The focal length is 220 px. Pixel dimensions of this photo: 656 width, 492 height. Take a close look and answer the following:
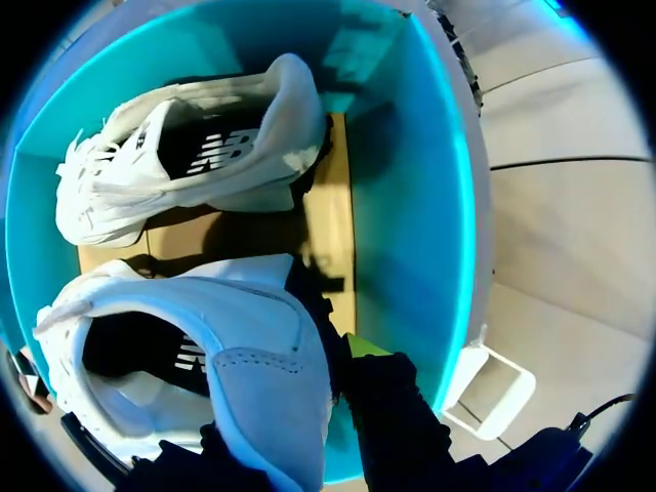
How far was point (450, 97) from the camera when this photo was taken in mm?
68

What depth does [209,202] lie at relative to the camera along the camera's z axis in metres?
0.164

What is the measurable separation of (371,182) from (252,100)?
0.105m

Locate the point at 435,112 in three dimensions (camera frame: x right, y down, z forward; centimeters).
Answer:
(5.1, -6.5, 7.7)

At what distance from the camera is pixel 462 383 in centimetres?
82.3

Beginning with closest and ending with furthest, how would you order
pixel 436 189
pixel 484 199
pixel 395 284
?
1. pixel 436 189
2. pixel 395 284
3. pixel 484 199

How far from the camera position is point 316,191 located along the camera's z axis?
195 mm

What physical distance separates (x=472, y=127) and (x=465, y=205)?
0.286 metres

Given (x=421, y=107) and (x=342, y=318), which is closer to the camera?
(x=421, y=107)

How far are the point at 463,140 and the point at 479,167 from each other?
25.4cm

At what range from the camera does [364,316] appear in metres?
0.194

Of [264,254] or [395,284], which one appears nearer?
[395,284]

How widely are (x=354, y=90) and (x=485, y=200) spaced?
247 millimetres

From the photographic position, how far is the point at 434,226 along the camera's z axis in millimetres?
95

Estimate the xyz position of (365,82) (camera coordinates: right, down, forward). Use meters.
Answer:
(0.031, -0.133, 0.132)

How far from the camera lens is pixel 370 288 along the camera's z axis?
0.178 m

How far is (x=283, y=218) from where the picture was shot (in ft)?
0.629

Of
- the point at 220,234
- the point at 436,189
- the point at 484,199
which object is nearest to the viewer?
the point at 436,189

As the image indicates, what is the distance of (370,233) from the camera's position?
0.171 metres

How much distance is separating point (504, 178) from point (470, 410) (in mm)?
1364

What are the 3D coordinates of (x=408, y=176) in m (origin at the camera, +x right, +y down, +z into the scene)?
(0.046, -0.042, 0.111)

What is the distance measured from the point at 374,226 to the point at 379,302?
60 millimetres

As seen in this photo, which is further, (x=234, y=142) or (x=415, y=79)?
(x=234, y=142)
